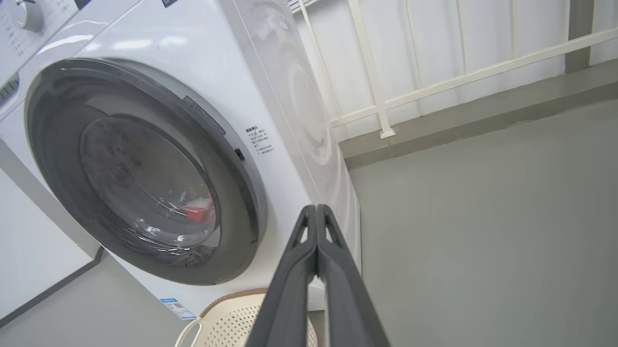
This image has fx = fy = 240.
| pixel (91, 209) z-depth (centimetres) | 51.1 |
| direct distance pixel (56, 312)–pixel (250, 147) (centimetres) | 150.6 |
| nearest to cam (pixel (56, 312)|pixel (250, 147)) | pixel (250, 147) |
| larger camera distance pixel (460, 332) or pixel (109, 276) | pixel (109, 276) |
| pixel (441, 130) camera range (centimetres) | 104.5 |
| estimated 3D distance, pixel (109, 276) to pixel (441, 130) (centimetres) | 174.7 |
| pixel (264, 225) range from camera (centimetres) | 44.2 |
